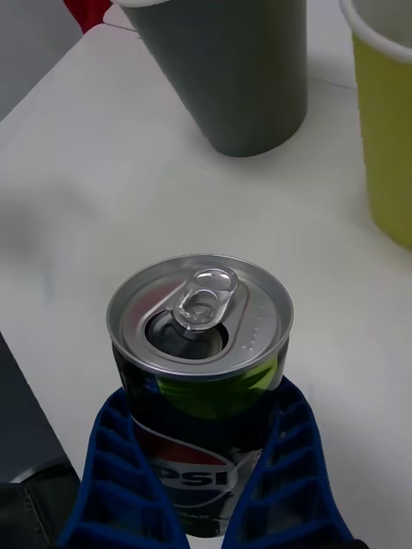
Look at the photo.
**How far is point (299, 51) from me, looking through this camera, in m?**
It's about 0.378 meters away.

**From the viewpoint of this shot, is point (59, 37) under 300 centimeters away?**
Yes.

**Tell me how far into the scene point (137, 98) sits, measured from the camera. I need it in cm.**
62.9 centimeters from the camera.

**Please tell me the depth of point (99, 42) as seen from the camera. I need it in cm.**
It's 77.3 centimeters away.

